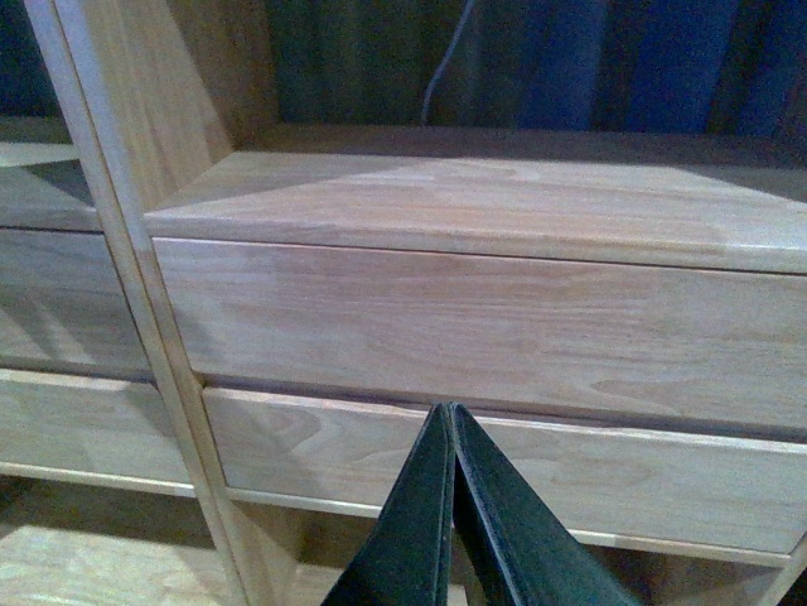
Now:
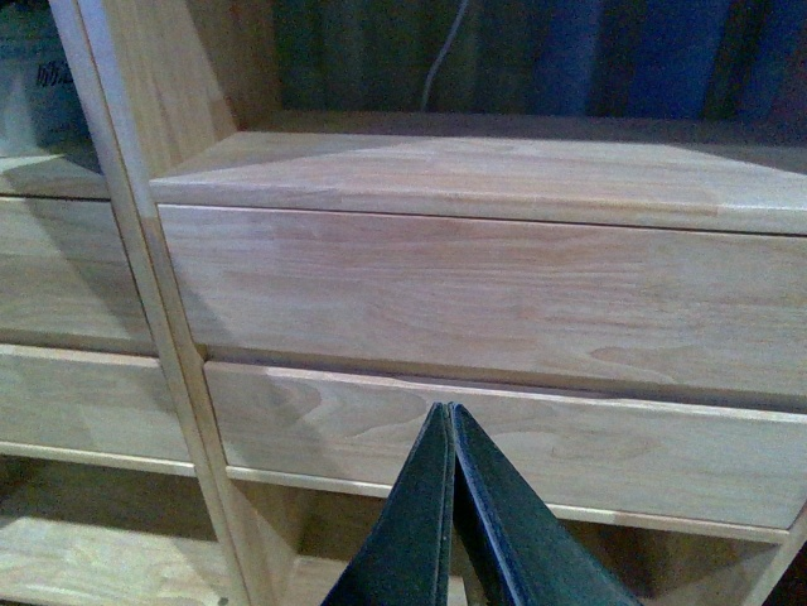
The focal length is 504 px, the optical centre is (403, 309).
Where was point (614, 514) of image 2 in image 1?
[616, 537]
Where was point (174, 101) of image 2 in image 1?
[168, 129]
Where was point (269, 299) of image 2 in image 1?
[267, 331]
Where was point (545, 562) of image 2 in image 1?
on the gripper
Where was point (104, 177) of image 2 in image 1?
[96, 210]
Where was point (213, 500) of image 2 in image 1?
[214, 520]
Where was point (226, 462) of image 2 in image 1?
[226, 484]
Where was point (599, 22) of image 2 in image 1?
[603, 32]
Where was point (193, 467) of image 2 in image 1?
[193, 488]
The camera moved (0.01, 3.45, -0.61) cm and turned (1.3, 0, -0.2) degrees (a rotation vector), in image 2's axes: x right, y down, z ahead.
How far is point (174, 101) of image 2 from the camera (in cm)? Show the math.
Match in image 1: (168, 129)
Lens distortion: small
Without the rotation = (168, 129) rotated by (-1.3, 0, 0.2) degrees = (170, 141)
Shift in y = 141 − 101 = 40 px
Pixels from centre = 141 − 309 = -168 px
Depth = (focal length × move down − pixels from centre × move ahead) ÷ shift = (504 × 3.45 − (-168) × (-0.61)) ÷ 40 = (1738.8 − 102.48) ÷ 40 = 1636.32 ÷ 40 = 40.9 cm
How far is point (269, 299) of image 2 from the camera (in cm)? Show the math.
Match in image 1: (267, 331)
Lens distortion: small
Without the rotation = (267, 331) rotated by (-1.3, 0, 0.2) degrees = (267, 342)
Shift in y = 342 − 299 = 43 px
Pixels from centre = 342 − 309 = 33 px
Depth = (focal length × move down − pixels from centre × move ahead) ÷ shift = (504 × 3.45 − 33 × (-0.61)) ÷ 43 = (1738.8 − (-20.13)) ÷ 43 = 1758.93 ÷ 43 = 40.9 cm
